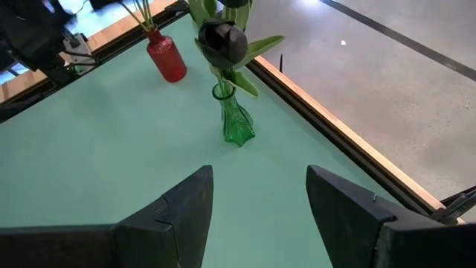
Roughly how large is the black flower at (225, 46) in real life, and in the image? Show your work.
Physical size ~ 3.3 cm
Edge pixels: (204, 23), (239, 61)
Size in the image = sqrt((239 - 204)**2 + (61 - 23)**2) = 52 px
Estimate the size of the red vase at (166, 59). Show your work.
Physical size ~ 11.6 cm
Edge pixels: (152, 31), (177, 80)
Size in the image = sqrt((177 - 152)**2 + (80 - 31)**2) = 55 px
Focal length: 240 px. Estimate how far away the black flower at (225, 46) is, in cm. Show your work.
Distance from the camera = focal length * physical size / size in the image = 240 * 3.3 / 52 = 15.2 cm
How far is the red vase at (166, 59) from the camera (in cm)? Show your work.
Distance from the camera = focal length * physical size / size in the image = 240 * 11.6 / 55 = 50.6 cm
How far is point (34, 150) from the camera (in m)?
0.527
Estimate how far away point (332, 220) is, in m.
0.083
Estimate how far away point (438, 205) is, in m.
0.339
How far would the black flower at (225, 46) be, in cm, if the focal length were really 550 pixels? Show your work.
Distance from the camera = focal length * physical size / size in the image = 550 * 3.3 / 52 = 34.9 cm
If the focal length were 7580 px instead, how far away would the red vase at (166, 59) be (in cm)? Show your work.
Distance from the camera = focal length * physical size / size in the image = 7580 * 11.6 / 55 = 1598.7 cm
